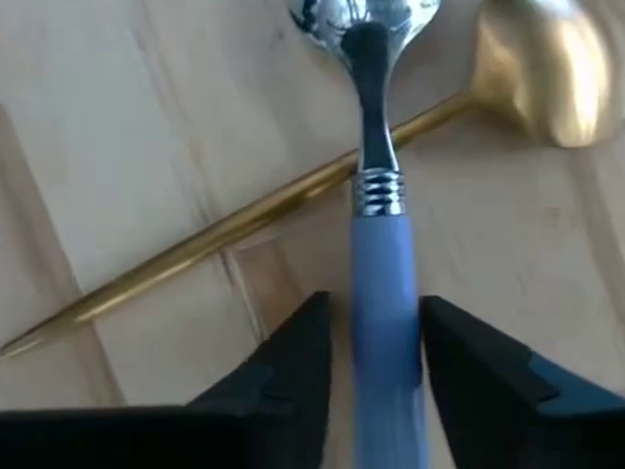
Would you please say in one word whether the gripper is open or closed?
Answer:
Open
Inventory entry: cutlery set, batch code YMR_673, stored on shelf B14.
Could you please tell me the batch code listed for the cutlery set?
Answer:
The batch code listed for the cutlery set is YMR_673.
closest to cam between the blue-handled spoon at (377,138) and the spot at (61,20)?
Answer:
The blue-handled spoon at (377,138) is nearer.
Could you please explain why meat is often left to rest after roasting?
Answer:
Resting lets the juices settle back through the meat so that it stays moist when carved.
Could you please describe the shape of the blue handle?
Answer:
The blue handle is long, straight and slender.
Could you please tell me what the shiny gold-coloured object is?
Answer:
A gold spoon
